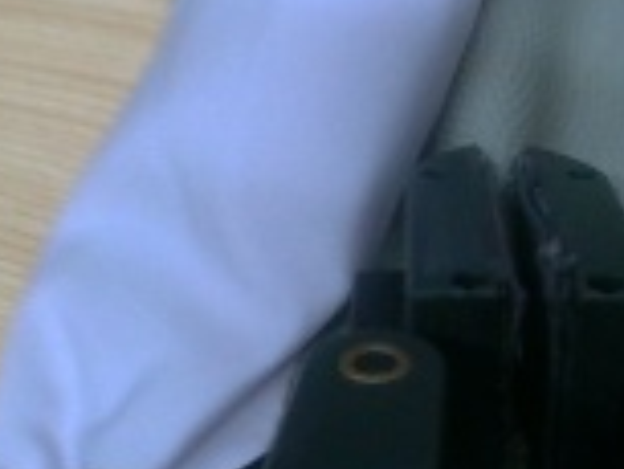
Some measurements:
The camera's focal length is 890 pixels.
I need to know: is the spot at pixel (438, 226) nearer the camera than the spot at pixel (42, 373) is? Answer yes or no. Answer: yes
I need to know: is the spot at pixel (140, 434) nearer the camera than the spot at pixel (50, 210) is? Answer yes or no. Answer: yes
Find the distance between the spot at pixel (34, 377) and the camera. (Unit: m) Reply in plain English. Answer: The spot at pixel (34, 377) lies at roughly 0.109 m from the camera.
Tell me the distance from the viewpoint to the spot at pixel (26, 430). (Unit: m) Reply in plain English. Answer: The spot at pixel (26, 430) appears at a camera distance of 0.108 m.
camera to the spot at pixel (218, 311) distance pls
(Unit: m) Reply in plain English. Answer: The camera is separated from the spot at pixel (218, 311) by 0.101 m.
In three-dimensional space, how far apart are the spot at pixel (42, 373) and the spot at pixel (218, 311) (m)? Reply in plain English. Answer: The distance of the spot at pixel (42, 373) from the spot at pixel (218, 311) is about 0.023 m.
